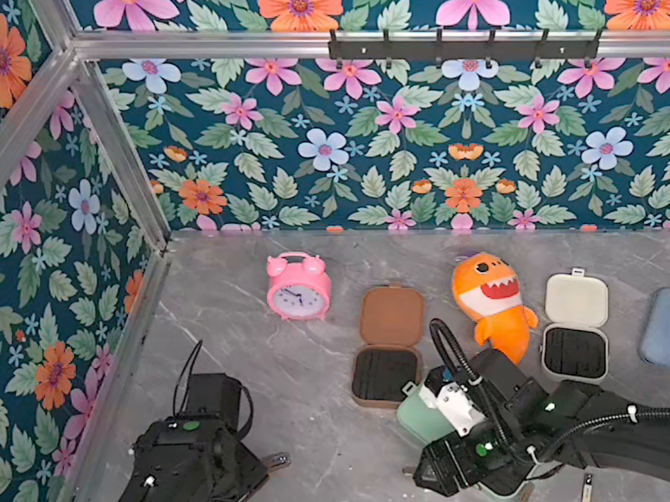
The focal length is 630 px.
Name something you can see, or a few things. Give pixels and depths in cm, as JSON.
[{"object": "pink alarm clock", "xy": [299, 285], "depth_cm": 104.4}, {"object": "brown open clipper case", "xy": [386, 362], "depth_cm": 103.4}]
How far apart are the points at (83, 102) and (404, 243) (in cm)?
58.3
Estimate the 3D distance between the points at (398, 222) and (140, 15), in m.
0.552
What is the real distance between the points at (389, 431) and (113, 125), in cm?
68.1
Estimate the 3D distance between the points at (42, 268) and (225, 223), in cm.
37.4
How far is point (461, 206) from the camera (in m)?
1.217
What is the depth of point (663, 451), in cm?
55.7
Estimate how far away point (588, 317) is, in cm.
109.5
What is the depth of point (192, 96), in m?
1.031
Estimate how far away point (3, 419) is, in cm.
84.4
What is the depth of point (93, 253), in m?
1.065
